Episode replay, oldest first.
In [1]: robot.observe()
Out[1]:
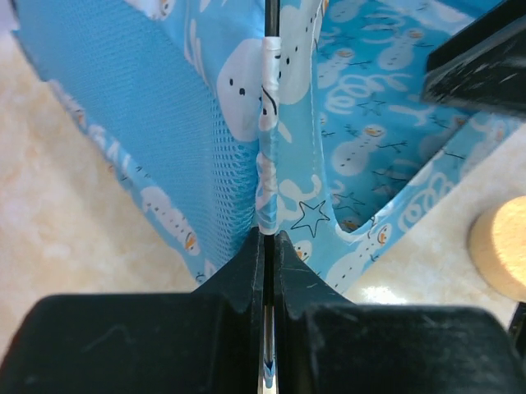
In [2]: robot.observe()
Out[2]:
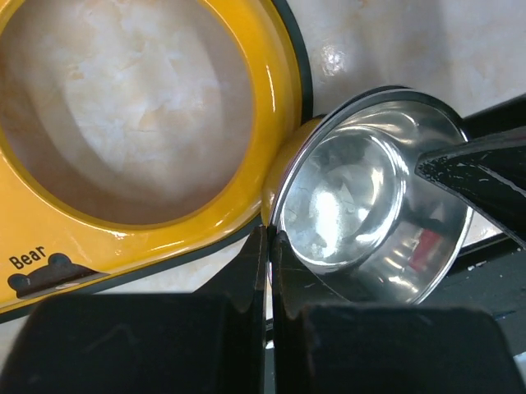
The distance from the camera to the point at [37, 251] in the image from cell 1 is 32cm.
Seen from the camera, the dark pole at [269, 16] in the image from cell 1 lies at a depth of 9cm.
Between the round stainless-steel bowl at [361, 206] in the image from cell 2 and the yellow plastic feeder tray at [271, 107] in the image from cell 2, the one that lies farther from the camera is the round stainless-steel bowl.
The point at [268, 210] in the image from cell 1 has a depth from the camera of 11cm.
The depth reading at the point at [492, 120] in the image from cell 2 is 18cm.
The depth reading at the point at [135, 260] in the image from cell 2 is 19cm.
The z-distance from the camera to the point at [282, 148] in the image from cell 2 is 18cm.
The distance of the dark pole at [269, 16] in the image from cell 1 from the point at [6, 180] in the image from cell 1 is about 39cm.
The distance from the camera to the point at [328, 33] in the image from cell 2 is 20cm.
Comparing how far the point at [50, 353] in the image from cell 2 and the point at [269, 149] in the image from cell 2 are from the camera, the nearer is the point at [50, 353] in the image from cell 2.
